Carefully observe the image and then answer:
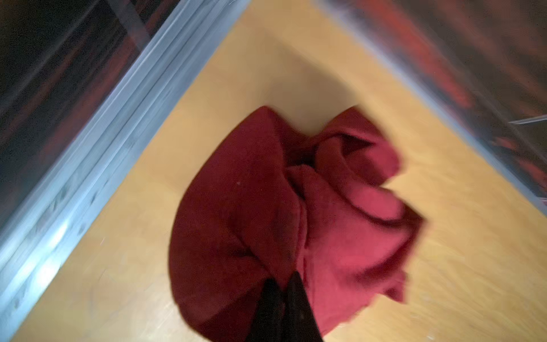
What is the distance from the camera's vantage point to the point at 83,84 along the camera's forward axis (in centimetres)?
18.0

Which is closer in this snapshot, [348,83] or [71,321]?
[71,321]

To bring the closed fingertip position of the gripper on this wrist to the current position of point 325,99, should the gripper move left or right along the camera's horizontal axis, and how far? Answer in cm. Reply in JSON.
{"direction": "right", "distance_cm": 7.1}

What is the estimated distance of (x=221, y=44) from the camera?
0.24 metres

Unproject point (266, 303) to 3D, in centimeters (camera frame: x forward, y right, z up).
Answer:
(7.1, -0.4, -4.6)

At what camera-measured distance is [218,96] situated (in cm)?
23.4

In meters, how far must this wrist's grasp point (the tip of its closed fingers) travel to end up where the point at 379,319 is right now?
0.28

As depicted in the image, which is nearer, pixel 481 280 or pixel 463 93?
pixel 463 93

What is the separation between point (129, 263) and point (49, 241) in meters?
0.07

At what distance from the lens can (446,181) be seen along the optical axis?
0.33 meters

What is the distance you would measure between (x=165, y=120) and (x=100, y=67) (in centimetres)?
6.9

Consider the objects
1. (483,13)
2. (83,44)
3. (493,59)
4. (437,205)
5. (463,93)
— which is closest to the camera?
(83,44)

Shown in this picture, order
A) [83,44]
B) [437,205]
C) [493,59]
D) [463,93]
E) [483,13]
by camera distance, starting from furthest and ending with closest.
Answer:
[437,205], [463,93], [493,59], [483,13], [83,44]

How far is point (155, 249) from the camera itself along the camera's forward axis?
0.20 m

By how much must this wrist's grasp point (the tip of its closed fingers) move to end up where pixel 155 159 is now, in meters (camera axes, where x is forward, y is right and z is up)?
(0.119, -0.133, 0.063)

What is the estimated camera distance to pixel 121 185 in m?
0.20

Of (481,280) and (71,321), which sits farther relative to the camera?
(481,280)

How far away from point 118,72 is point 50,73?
6.1 centimetres

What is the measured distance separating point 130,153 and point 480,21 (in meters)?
0.40

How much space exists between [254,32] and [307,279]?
27.3 cm

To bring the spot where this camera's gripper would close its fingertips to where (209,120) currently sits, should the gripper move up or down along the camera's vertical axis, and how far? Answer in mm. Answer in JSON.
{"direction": "up", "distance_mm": 107}

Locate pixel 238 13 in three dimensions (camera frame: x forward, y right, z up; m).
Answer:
(0.247, -0.050, 0.190)

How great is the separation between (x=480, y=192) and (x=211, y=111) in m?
0.48

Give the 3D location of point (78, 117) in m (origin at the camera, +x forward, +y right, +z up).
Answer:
(0.191, -0.199, 0.049)

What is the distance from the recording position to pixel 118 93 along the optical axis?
0.691ft

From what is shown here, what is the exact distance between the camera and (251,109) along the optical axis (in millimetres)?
243

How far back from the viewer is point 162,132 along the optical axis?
217 mm
